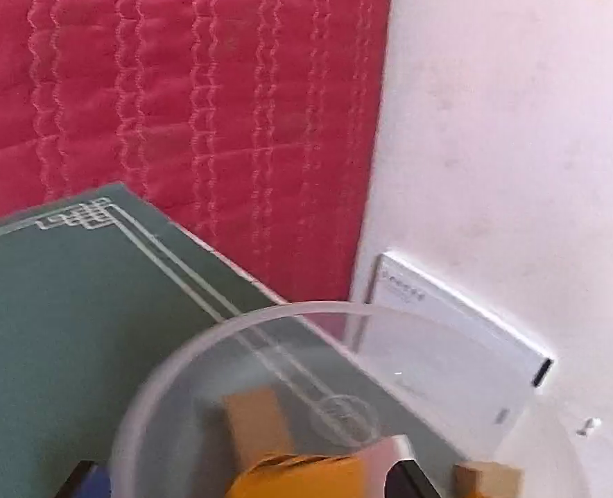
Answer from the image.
In the depth comparison of the spot at 507,342 and the spot at 263,363, the closer one is the spot at 263,363.
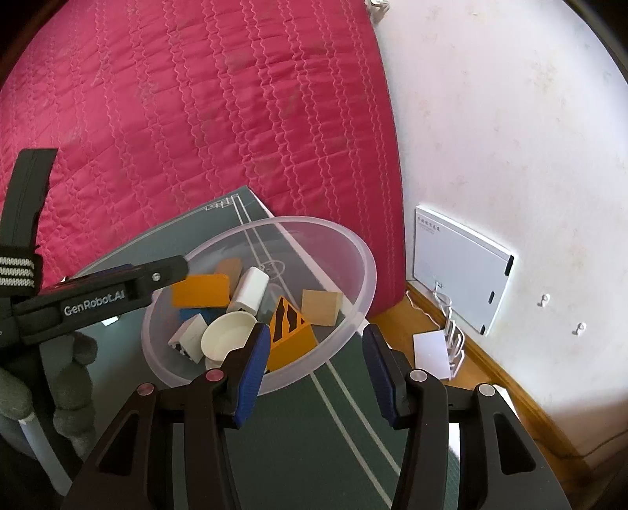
In the depth comparison of the spot at 152,176 and the spot at 212,376, the closer one is the spot at 212,376.
